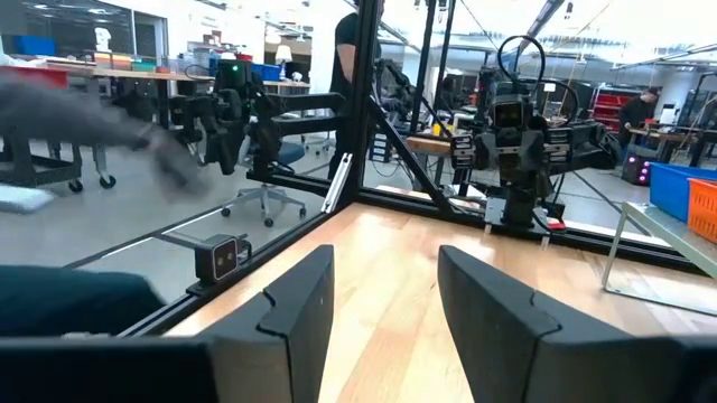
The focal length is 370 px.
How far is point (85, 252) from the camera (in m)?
2.131
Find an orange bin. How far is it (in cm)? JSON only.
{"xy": [702, 188], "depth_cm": 38.3}
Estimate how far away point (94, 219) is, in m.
2.563
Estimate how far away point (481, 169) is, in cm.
61.8
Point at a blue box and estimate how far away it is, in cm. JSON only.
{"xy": [668, 175], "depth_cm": 44.7}
